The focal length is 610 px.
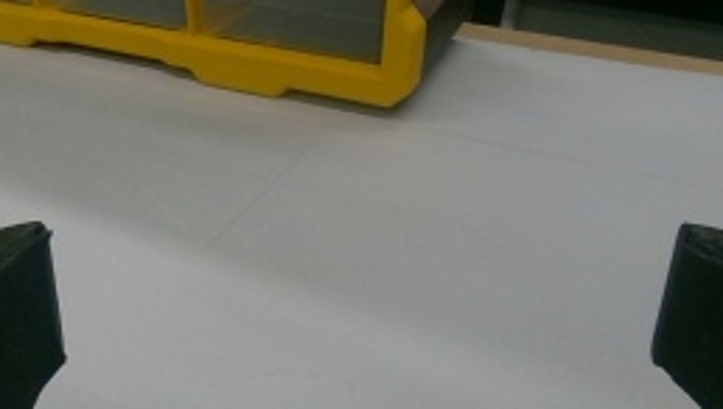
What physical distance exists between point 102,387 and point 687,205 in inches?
9.74

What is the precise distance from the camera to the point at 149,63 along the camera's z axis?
383 mm

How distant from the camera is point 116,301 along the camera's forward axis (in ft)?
0.670

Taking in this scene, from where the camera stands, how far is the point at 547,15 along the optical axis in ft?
5.649

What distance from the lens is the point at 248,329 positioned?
0.198 metres

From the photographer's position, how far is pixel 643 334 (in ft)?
0.681

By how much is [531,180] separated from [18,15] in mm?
336

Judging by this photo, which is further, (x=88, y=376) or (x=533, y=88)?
(x=533, y=88)

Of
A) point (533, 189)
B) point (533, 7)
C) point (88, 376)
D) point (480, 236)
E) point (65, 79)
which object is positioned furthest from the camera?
point (533, 7)

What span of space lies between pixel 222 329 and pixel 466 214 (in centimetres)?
11.7

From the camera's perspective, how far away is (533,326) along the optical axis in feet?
0.683

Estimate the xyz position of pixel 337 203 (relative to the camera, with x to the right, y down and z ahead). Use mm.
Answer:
(-11, 0, 263)

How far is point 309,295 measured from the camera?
0.701 ft

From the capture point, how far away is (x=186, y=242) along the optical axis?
23.4cm

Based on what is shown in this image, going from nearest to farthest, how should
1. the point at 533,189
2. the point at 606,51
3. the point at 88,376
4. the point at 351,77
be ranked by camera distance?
the point at 88,376, the point at 533,189, the point at 351,77, the point at 606,51

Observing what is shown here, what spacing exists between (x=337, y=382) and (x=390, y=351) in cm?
2.2

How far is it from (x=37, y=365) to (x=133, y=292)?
134 mm

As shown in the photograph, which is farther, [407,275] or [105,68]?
[105,68]

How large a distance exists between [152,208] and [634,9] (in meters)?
1.690

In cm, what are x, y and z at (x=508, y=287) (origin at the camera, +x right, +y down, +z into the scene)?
(5.2, 3.0, 22.5)

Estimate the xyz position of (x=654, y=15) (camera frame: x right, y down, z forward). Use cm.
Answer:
(74.6, -48.4, 165.2)

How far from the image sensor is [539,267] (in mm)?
235

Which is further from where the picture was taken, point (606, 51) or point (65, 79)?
point (606, 51)
